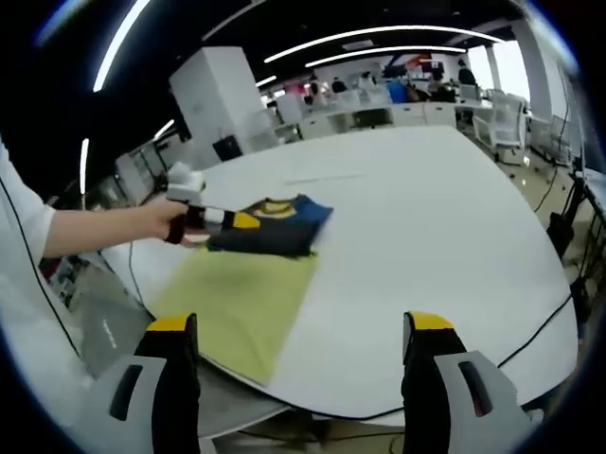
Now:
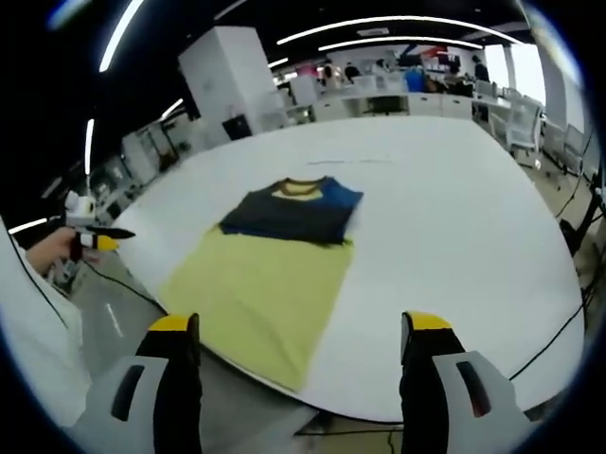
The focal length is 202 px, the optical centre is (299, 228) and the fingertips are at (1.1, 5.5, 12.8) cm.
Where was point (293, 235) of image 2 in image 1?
[267, 249]
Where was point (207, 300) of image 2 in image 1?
[195, 309]
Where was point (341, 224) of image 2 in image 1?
[308, 238]
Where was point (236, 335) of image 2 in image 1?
[217, 338]
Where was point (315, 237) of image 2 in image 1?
[285, 251]
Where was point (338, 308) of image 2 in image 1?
[302, 312]
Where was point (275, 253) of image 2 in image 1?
[251, 266]
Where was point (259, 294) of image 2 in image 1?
[237, 302]
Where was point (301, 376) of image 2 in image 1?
[269, 372]
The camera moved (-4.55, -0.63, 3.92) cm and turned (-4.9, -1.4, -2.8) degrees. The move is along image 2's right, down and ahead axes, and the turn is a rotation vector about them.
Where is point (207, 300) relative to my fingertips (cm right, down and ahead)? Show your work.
Same point in image 1: (195, 309)
Lens distortion: too large to triangulate
Depth by eye ≈ 31.8 cm
Right of the camera ≈ -16.5 cm
Down from the camera ≈ 13.0 cm
Offset = (right, down, depth) - fingertips = (-16.5, 13.0, 31.8) - (1.1, 5.5, 12.8) = (-17.6, 7.5, 19.0) cm
Would the fingertips close on that exact spot? no
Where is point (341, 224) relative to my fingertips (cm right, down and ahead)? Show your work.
Same point in image 1: (308, 238)
Lens distortion: small
Without the rotation = (308, 238) rotated by (4.9, 1.4, 2.8) degrees = (313, 221)
Shift in x = 313 - 341 = -28 px
Pixels from centre = 313 - 299 = 14 px
Depth = (focal length · move right - pixels from centre · move ahead) / shift = (202 · (-4.55) - 14 · 3.92) / (-28) = (-919.1 - 54.88) / (-28) = -973.98 / (-28) = 34.8 cm
Right of the camera = (x - centre x) · depth / focal length = (341 - 299) · 34.8 / 202 = 7.2 cm
Down from the camera = (y - centre y) · depth / focal length = (224 - 228) · 34.8 / 202 = -0.7 cm
Offset = (right, down, depth) - fingertips = (7.2, -0.7, 34.8) - (1.1, 5.5, 12.8) = (6.1, -6.2, 22.0) cm
Would the fingertips close on that exact spot? no
